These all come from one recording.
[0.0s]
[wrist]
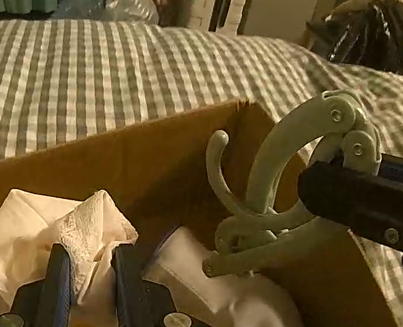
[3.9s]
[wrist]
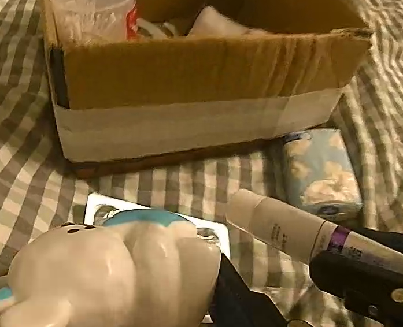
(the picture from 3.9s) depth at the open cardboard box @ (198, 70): 18.8 cm
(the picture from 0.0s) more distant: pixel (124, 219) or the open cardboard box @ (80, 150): the open cardboard box @ (80, 150)
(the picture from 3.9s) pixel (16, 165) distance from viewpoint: 18.8 cm
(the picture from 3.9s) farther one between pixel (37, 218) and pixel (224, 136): pixel (224, 136)
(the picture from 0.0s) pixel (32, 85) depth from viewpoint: 33.8 cm
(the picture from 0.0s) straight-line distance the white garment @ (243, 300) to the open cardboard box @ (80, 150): 13.7 cm
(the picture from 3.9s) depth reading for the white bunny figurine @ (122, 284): 8.9 cm
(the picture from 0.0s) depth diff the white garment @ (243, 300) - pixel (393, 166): 10.4 cm
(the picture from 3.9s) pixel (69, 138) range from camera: 19.9 cm
